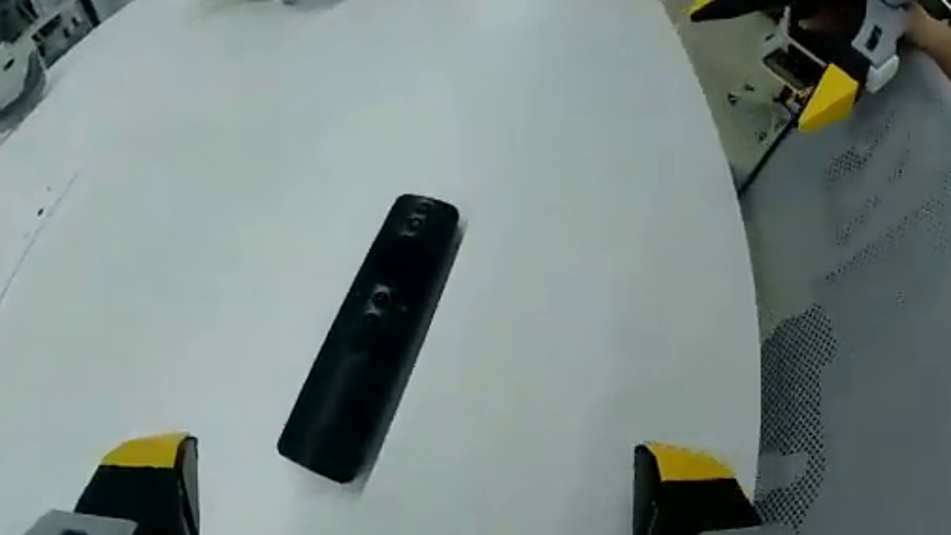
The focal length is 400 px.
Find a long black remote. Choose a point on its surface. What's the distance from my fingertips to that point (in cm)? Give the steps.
Where the fingertips would meet: pixel (413, 403), depth: about 12.4 cm
Long black remote: pixel (347, 402), depth: about 16.0 cm
Forward = object depth - fingertip depth = 16.0 - 12.4 = 3.6 cm
Right of the fingertips: about -2.9 cm
Down from the fingertips: about 1.5 cm
Distance = sqrt(forward^2 + right^2 + down^2) = sqrt(3.6^2 + (-2.9)^2 + 1.5^2) = 4.9 cm
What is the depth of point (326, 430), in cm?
15.2
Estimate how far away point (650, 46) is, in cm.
35.2
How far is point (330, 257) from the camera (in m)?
0.215
